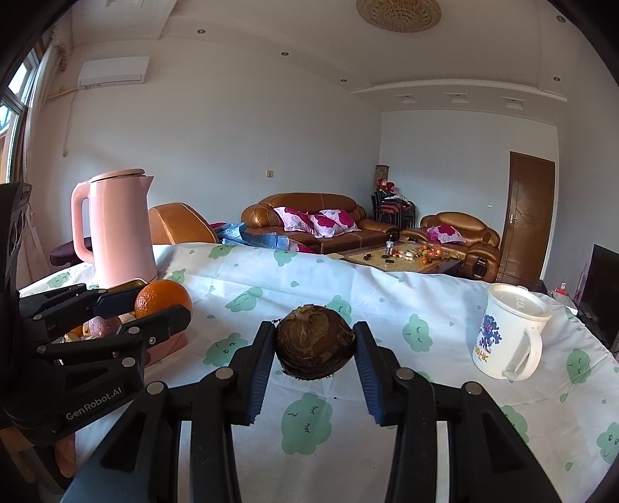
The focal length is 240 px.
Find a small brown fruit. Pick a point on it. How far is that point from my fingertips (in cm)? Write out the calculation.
Where the fingertips would meet: at (314, 332), depth: about 12.9 cm
Small brown fruit: at (314, 343), depth: about 10.4 cm
Forward = object depth - fingertip depth = 10.4 - 12.9 = -2.5 cm
Right of the fingertips: about 0.0 cm
Down from the fingertips: about -0.2 cm
Distance = sqrt(forward^2 + right^2 + down^2) = sqrt((-2.5)^2 + 0.0^2 + (-0.2)^2) = 2.5 cm
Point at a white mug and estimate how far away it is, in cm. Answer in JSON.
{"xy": [508, 346], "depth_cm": 18.7}
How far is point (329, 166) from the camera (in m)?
3.523
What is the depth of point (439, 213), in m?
3.674
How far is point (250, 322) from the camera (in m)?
0.317
